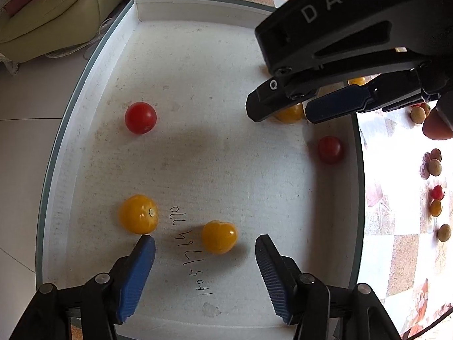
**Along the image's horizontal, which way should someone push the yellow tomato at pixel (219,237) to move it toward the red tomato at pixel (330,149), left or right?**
Right.

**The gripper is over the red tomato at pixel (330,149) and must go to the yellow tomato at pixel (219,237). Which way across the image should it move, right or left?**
Left.

